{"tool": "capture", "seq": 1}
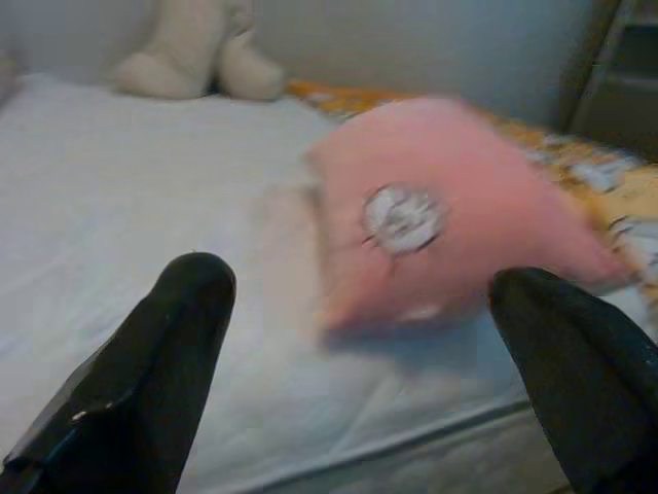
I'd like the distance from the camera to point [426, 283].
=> Looks like 37.0 cm.
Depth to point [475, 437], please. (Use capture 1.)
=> Looks like 43.2 cm.
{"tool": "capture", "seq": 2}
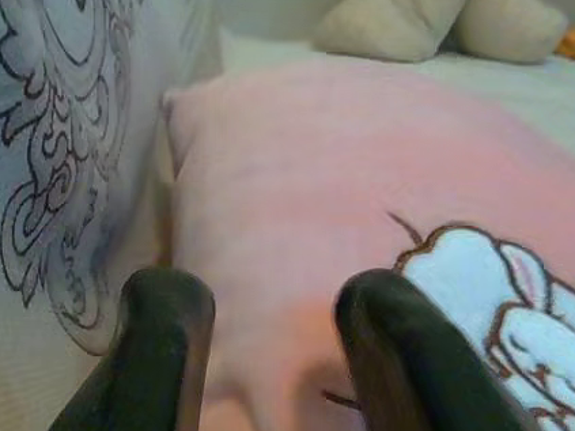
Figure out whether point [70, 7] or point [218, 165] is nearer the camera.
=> Should be point [70, 7].
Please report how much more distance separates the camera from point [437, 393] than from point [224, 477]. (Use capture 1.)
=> Just about 8.2 cm.
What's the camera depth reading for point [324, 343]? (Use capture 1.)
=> Roughly 38.7 cm.
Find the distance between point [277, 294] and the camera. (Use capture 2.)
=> The depth is 15.3 cm.
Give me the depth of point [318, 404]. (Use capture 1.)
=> Approximately 35.8 cm.
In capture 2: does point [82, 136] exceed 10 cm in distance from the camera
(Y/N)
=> Y
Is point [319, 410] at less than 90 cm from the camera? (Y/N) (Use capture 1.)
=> Y
